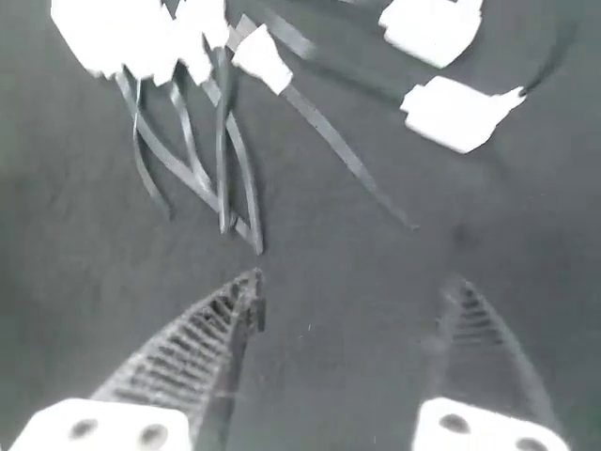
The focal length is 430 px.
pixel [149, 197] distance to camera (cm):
28.5
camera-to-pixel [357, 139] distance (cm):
28.9
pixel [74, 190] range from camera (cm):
28.4
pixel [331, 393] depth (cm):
28.2
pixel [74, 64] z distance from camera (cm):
28.9
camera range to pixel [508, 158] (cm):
29.1
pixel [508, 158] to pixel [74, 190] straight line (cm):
29.2
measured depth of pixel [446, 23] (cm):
29.1
